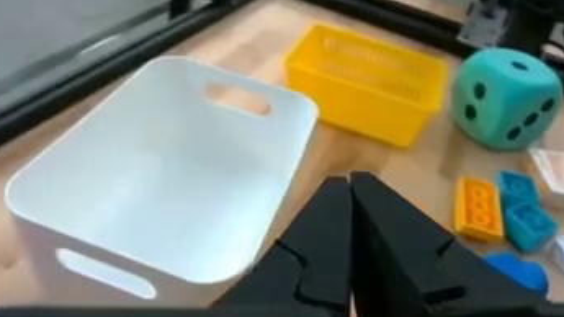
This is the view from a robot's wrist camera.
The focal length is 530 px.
Q1. Say someone nudges the block at <478, 205> straight toward the middle of the picture. Would it slide left or right?
A1. left

Q2. Which of the block at <478, 205> or the teal die at <507, 95> would a wiper moving upward from the image's bottom border reach sooner?
A2. the block

